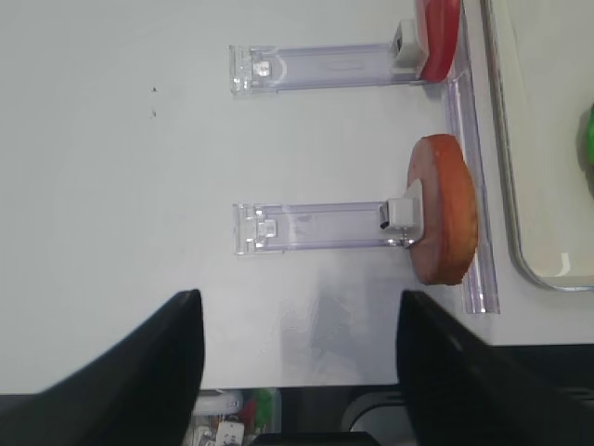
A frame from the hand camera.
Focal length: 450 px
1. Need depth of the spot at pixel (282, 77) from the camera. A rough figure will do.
0.36 meters
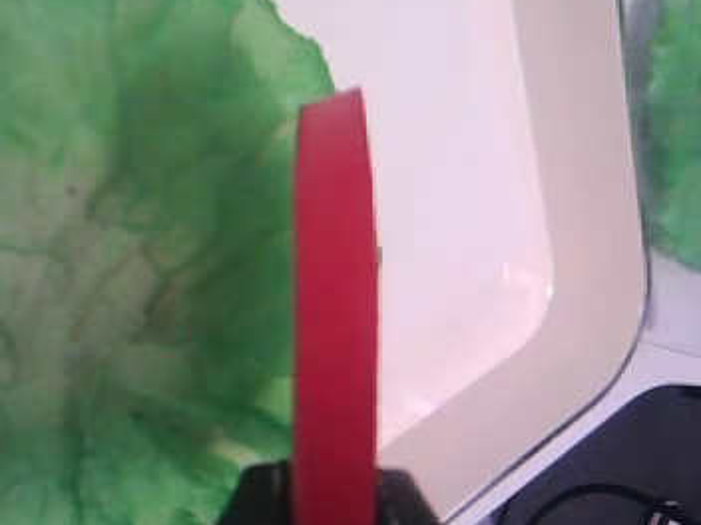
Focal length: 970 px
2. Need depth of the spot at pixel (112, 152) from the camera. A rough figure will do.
0.16 meters
